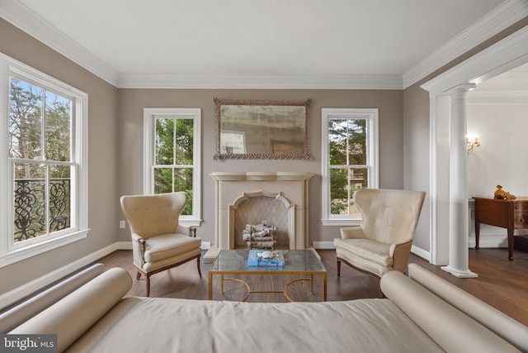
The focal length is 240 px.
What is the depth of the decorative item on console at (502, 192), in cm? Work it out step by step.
Opposite edges: (493, 196), (515, 197)
True size ≈ 33.3 cm
Size in the image = √((515 − 493)² + (197 − 196)²) = 22 px
Distance from the camera = focal length × true size ÷ size in the image = 240 × 33.3 ÷ 22 = 363.3 cm
